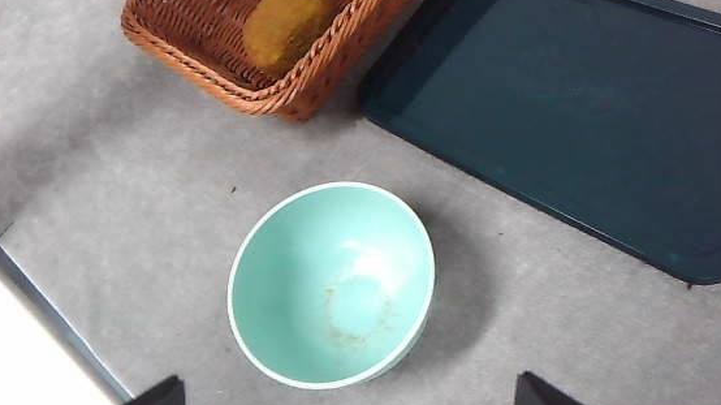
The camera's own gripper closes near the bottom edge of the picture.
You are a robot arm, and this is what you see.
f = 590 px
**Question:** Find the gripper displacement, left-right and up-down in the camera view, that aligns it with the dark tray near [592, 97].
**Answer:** right: 0.152 m, then up: 0.029 m

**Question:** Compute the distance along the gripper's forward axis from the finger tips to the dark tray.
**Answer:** 0.275 m

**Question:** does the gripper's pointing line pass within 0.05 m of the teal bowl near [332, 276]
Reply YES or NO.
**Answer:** NO

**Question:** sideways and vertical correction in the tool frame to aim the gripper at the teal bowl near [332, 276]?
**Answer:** left: 0.012 m, then down: 0.077 m

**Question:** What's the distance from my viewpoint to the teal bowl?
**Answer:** 0.373 m

